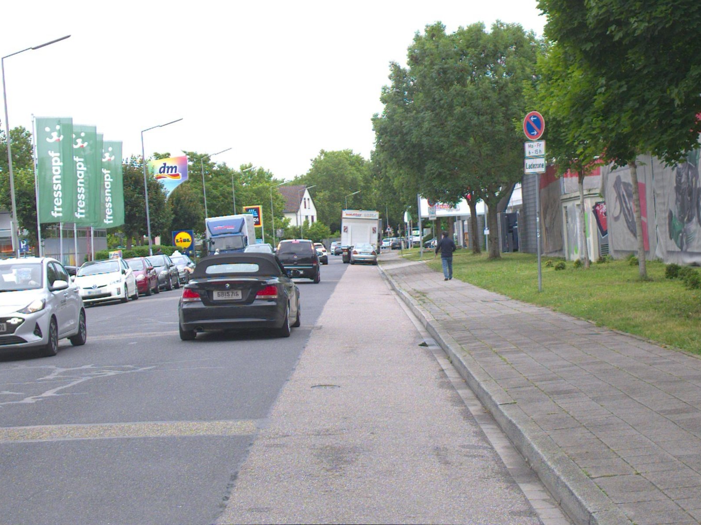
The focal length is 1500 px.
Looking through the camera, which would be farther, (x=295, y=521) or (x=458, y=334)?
(x=458, y=334)

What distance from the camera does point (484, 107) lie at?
202ft

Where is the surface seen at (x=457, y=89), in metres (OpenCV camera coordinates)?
(4.95, -7.98, 69.66)

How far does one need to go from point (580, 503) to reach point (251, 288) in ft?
48.1

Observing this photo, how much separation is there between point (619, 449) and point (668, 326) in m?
9.78

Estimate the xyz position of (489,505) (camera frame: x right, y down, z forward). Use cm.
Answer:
(80, 139, 864)

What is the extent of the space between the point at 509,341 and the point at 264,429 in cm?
802

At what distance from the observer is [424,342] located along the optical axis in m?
22.5

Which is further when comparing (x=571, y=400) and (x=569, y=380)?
(x=569, y=380)

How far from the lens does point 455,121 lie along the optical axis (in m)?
65.2

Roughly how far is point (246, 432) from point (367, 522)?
12.7 ft

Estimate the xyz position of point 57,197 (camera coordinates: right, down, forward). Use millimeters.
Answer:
(-11063, -2456, 56564)

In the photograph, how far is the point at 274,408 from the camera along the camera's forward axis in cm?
1344

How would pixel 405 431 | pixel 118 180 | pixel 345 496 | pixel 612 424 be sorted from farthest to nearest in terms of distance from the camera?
pixel 118 180 > pixel 405 431 > pixel 612 424 > pixel 345 496

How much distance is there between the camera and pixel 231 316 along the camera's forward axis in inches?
889

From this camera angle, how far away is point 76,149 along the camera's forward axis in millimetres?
56963

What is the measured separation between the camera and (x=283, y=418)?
1280 centimetres

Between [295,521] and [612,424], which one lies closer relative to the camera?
[295,521]

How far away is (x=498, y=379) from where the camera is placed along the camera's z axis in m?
14.7

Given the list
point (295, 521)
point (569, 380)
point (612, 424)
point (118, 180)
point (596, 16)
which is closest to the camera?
point (295, 521)

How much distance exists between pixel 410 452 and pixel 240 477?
5.30ft

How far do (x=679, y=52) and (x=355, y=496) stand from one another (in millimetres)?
11879

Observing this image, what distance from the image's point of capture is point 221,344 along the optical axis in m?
22.1
